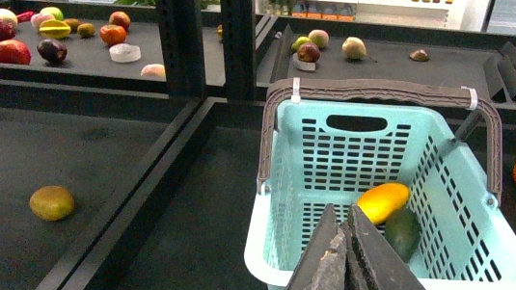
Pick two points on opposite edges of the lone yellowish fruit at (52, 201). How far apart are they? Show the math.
Real span ≈ 6.2 cm
Opposite edges: (52, 185), (52, 221)
Apparent span = 221 - 185 = 36 px
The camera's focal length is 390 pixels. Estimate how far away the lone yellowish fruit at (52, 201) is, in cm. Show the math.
Distance = focal length × real span / apparent span = 390 × 6.2 / 36 = 67.2 cm
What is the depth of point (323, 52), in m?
1.524
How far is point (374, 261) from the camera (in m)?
0.077
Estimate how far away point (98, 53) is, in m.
1.387
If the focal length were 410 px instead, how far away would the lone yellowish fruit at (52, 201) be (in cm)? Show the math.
Distance = focal length × real span / apparent span = 410 × 6.2 / 36 = 70.6 cm
